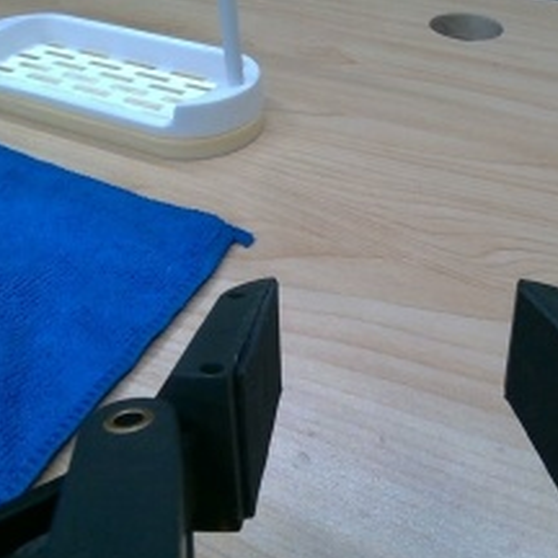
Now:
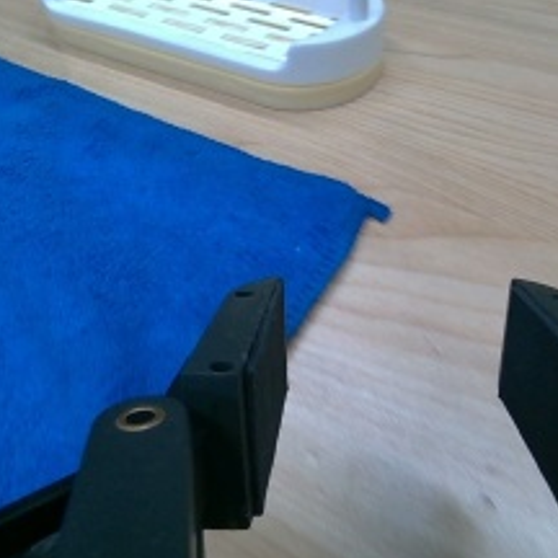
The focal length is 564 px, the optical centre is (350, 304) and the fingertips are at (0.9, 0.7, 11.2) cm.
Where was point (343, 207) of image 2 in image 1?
[210, 234]
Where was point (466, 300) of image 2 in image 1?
[309, 305]
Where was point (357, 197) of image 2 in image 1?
[225, 227]
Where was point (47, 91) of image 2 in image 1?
out of view
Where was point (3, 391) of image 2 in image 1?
out of view
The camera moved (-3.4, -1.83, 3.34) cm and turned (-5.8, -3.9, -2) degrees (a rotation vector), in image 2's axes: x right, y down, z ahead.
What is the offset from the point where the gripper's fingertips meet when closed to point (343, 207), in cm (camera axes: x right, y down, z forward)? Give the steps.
Match in image 1: (210, 234)
Lens distortion: small
With the camera's turn undone = (210, 234) rotated by (5.8, 3.9, 2) degrees = (252, 172)
Disparity in x = 252 - 343 = -91 px
Pixels from centre = 252 - 350 = -98 px
Depth = (focal length * move right - pixels from centre * move ahead) / disparity = (564 * (-3.4) - (-98) * 3.34) / (-91) = (-1917.6 - (-327.32)) / (-91) = -1590.28 / (-91) = 17.5 cm
Right of the camera = (x - centre x) * depth / focal length = (343 - 350) * 17.5 / 564 = -0.2 cm
Down from the camera = (y - centre y) * depth / focal length = (207 - 304) * 17.5 / 564 = -3.0 cm
Offset = (right, down, depth) - fingertips = (-0.2, -3.0, 17.5) - (0.9, 0.7, 11.2) = (-1.1, -3.7, 6.3) cm
Between the fingers? no
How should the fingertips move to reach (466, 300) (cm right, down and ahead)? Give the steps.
Match in image 1: (309, 305)
Lens distortion: small
With the camera's turn undone = (309, 305) rotated by (5.8, 3.9, 2) degrees = (348, 247)
Disparity in x = 348 - 466 = -118 px
Pixels from centre = 348 - 350 = -2 px
Depth = (focal length * move right - pixels from centre * move ahead) / disparity = (564 * (-3.4) - (-2) * 3.34) / (-118) = (-1917.6 - (-6.68)) / (-118) = -1910.92 / (-118) = 16.2 cm
Right of the camera = (x - centre x) * depth / focal length = (466 - 350) * 16.2 / 564 = 3.3 cm
Down from the camera = (y - centre y) * depth / focal length = (300 - 304) * 16.2 / 564 = -0.1 cm
Offset = (right, down, depth) - fingertips = (3.3, -0.1, 16.2) - (0.9, 0.7, 11.2) = (2.4, -0.8, 5.0) cm
Between the fingers? no
